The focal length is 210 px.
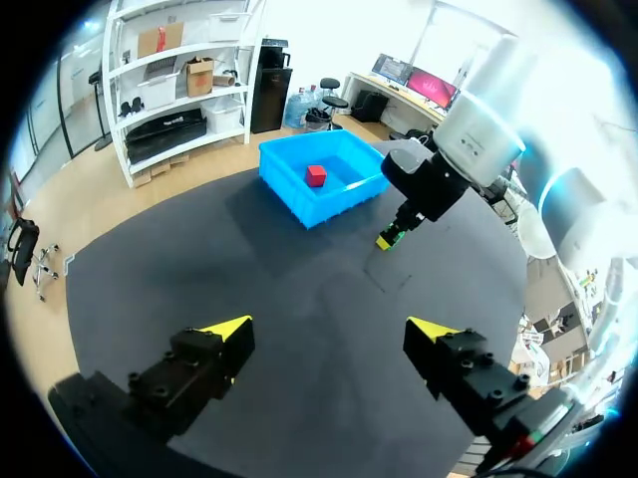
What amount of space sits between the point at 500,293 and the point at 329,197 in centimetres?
47.1

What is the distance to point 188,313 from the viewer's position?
0.21m

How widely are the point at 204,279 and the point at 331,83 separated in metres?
2.44

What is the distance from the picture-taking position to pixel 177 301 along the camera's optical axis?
21.2 centimetres

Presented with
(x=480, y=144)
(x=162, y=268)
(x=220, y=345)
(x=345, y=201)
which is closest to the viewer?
(x=220, y=345)

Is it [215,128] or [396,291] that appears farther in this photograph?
[215,128]

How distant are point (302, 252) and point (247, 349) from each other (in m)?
0.22

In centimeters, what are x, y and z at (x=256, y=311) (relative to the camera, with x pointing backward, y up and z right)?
(-23.9, -8.3, -8.9)

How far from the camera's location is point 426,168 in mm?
225

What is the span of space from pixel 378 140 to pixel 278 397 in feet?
8.58

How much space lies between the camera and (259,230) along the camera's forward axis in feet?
1.01

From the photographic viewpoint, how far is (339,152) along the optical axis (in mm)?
477

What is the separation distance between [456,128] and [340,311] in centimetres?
26.1

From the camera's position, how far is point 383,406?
20.0cm

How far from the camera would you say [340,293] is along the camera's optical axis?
28.3 centimetres

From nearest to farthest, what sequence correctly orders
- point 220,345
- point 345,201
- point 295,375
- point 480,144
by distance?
point 220,345 < point 480,144 < point 295,375 < point 345,201

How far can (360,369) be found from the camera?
0.22 m

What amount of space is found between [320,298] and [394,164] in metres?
0.20

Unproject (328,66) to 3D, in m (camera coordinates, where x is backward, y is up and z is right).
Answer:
(-1.754, 2.021, -0.002)

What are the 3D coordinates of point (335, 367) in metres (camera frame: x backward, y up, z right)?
(-0.219, -0.148, 0.008)

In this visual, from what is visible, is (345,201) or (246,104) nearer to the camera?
(345,201)

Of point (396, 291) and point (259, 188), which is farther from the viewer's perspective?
point (259, 188)

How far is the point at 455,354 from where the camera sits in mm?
61
